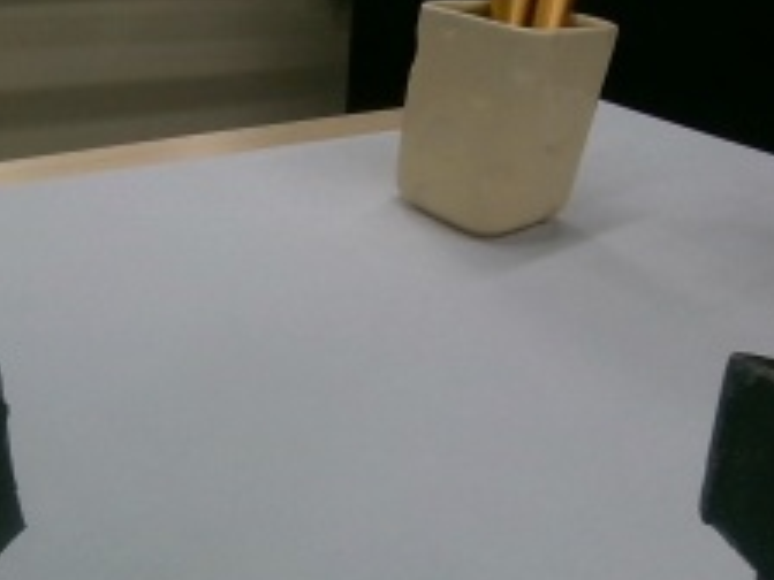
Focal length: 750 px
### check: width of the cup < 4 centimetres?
No.

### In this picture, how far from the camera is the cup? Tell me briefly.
Roughly 36.5 centimetres from the viewpoint.

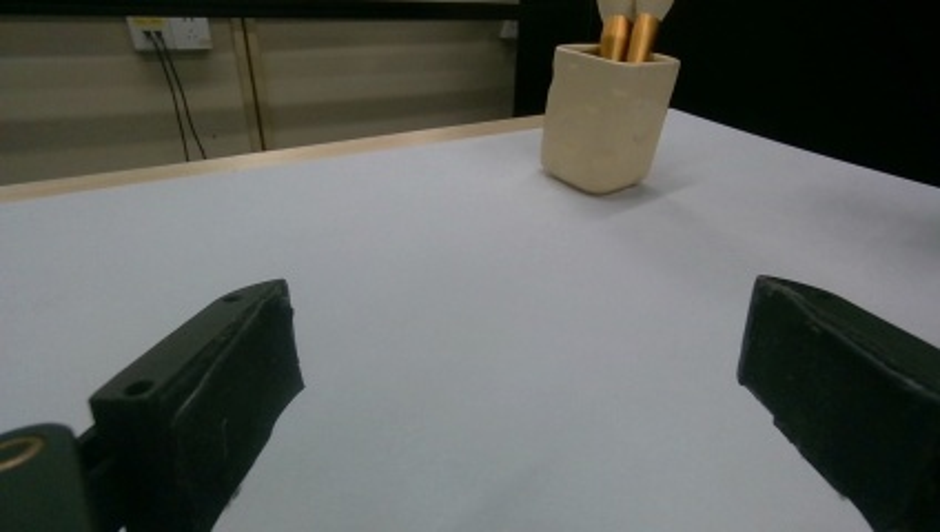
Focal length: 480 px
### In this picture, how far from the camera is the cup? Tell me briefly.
Roughly 37.0 centimetres from the viewpoint.

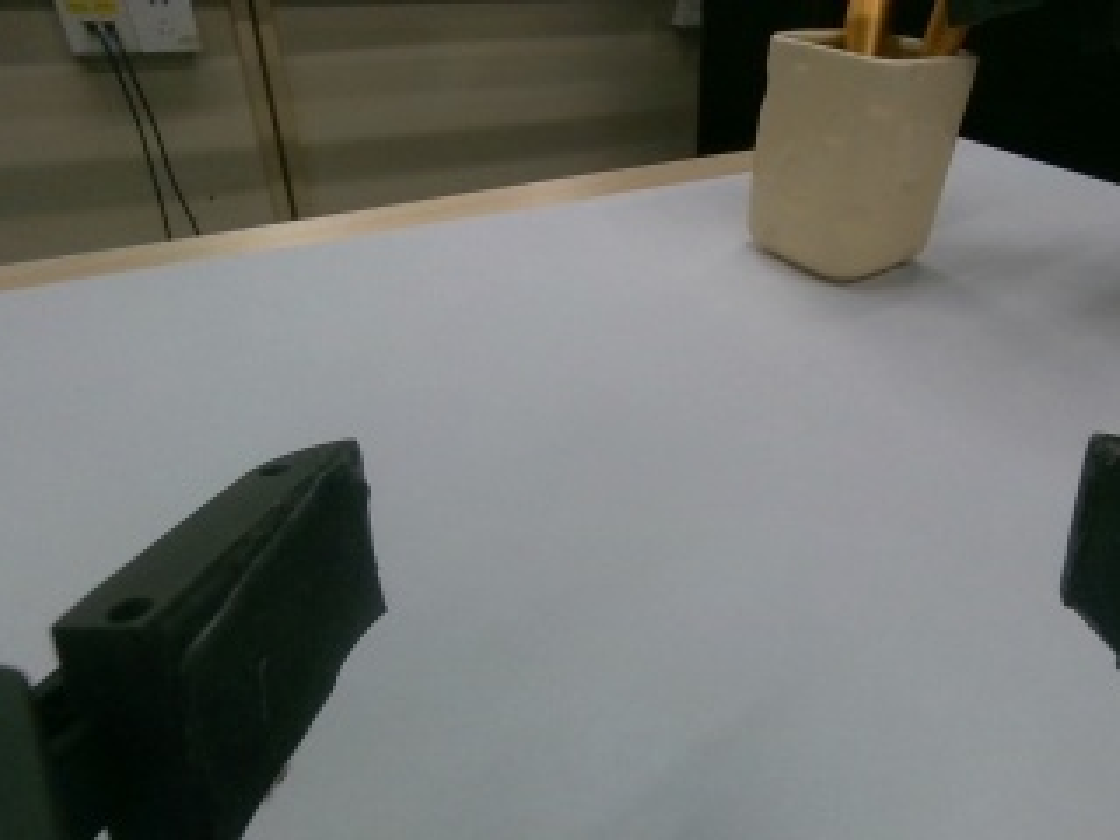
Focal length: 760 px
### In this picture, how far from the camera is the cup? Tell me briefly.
Roughly 35.0 centimetres from the viewpoint.

